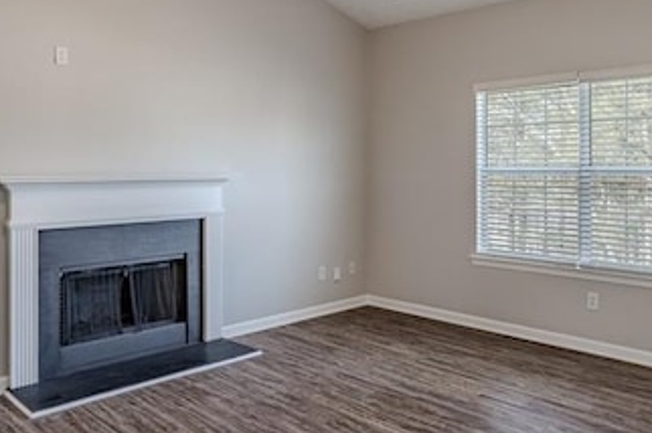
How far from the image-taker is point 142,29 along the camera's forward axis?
15.0 ft

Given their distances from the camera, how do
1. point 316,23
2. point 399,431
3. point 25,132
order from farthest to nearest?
point 316,23, point 25,132, point 399,431

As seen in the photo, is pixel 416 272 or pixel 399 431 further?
pixel 416 272

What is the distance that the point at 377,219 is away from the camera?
20.4 feet

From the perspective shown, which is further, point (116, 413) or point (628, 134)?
point (628, 134)

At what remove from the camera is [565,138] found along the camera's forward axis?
4.73m

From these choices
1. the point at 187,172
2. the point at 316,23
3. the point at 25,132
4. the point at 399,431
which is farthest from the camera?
the point at 316,23

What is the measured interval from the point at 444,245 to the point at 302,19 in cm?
251

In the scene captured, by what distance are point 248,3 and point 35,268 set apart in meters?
2.74

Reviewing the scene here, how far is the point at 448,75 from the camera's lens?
5.48 m

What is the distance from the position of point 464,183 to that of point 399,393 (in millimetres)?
2208

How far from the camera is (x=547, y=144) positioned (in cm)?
486

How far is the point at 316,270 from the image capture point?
5906 mm

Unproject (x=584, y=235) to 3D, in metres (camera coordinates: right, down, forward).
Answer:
(2.03, 0.14, 4.68)

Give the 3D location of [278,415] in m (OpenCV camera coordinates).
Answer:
(-0.27, 1.15, 3.63)

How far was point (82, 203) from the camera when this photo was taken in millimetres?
4244

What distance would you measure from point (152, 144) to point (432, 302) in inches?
116

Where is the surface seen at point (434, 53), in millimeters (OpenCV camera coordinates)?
(1027, -1544, 5580)

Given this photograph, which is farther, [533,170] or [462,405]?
[533,170]

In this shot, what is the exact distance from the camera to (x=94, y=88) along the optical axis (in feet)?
14.3

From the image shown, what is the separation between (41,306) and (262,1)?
305 cm

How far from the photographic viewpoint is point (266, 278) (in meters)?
5.49

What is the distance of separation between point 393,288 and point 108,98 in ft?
10.7
